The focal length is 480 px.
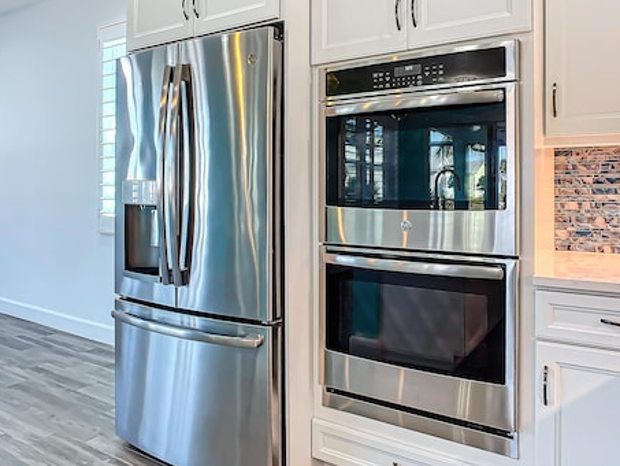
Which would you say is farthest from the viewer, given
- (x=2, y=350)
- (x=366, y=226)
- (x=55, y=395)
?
(x=2, y=350)

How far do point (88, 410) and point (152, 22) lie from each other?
2.12m

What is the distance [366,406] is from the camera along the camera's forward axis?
1929 mm

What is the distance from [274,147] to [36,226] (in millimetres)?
3486

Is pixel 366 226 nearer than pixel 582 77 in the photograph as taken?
No

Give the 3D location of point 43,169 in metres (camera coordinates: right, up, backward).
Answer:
(-2.29, 0.56, -4.36)

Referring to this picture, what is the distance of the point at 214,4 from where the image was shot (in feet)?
6.57

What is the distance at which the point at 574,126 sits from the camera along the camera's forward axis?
1558 millimetres

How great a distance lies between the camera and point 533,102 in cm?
148

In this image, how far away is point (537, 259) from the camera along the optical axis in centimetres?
154

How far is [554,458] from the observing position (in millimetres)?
1538

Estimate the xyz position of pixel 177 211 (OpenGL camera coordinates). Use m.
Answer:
(-0.55, 0.09, -2.07)

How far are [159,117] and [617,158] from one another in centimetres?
192

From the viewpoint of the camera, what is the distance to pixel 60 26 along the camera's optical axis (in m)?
4.08

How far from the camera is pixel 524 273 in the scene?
60.5 inches

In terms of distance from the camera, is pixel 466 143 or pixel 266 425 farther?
pixel 266 425

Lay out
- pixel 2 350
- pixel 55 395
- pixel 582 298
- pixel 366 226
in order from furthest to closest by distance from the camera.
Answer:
pixel 2 350 > pixel 55 395 > pixel 366 226 > pixel 582 298

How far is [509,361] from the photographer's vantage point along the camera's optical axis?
5.19 ft

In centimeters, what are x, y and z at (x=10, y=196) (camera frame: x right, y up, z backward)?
(-277, 35, -475)

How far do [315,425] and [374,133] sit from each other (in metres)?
1.22

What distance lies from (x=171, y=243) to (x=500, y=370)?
4.48ft

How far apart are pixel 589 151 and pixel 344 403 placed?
1.44 m
